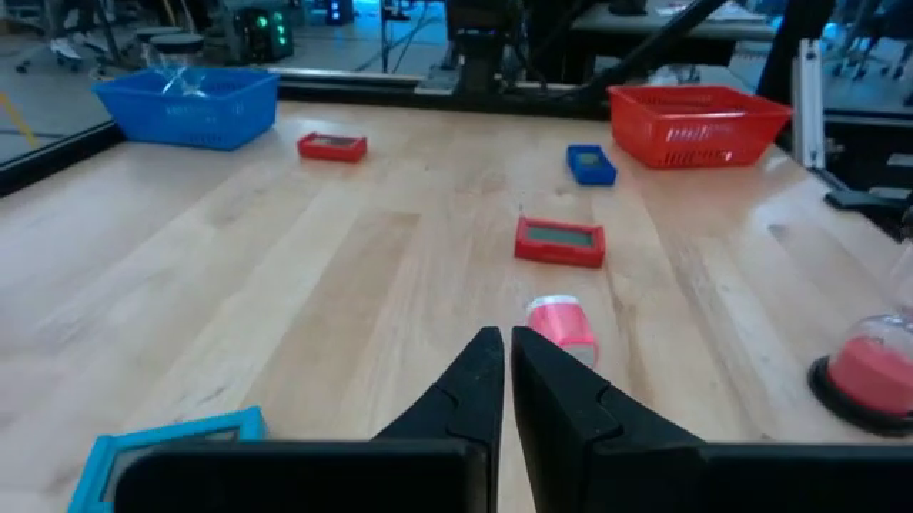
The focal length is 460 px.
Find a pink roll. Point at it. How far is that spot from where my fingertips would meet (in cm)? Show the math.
Where the fingertips would meet: pixel (503, 342), depth ≈ 11.0 cm
Pink roll: pixel (557, 318), depth ≈ 23.0 cm
Ahead = object depth − fingertip depth = 23.0 − 11.0 = 12.0 cm
Right of the fingertips ≈ 3.8 cm
Down from the fingertips ≈ 0.9 cm
Distance = √(ahead² + right² + down²) = √(12.0² + 3.8² + 0.9²) = 12.6 cm
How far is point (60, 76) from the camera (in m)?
3.592
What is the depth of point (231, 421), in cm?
19.3
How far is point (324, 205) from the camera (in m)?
0.384
